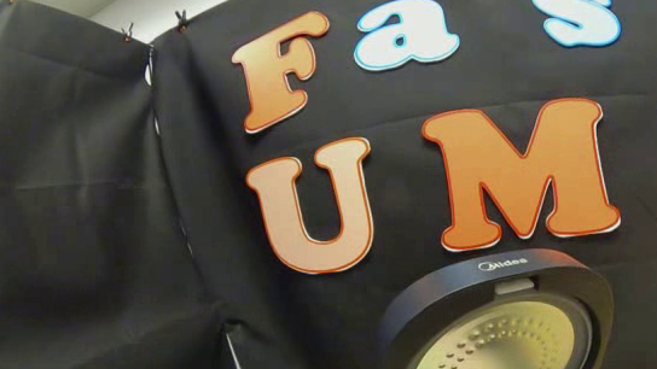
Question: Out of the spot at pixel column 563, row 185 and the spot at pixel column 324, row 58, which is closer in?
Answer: the spot at pixel column 563, row 185

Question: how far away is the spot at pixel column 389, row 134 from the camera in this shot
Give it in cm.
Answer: 79.9 cm

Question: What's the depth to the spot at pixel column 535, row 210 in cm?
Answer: 65.4 cm

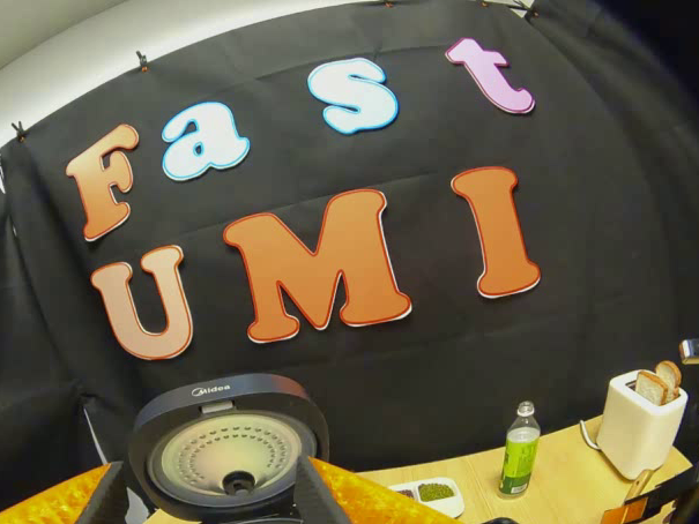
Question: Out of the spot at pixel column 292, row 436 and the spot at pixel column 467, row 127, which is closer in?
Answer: the spot at pixel column 292, row 436

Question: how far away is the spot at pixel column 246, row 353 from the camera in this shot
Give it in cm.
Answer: 80.1 cm

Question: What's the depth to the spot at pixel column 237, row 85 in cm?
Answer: 84.5 cm

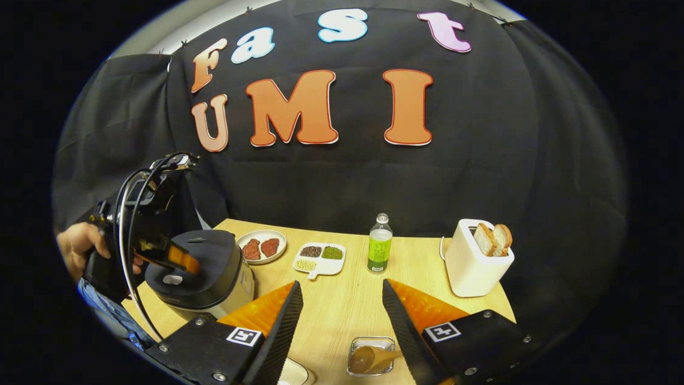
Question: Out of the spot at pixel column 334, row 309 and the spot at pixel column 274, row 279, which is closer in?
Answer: the spot at pixel column 334, row 309

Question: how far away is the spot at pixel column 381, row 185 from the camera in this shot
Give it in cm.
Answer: 68.1 cm

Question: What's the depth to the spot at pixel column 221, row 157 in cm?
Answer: 76.8 cm

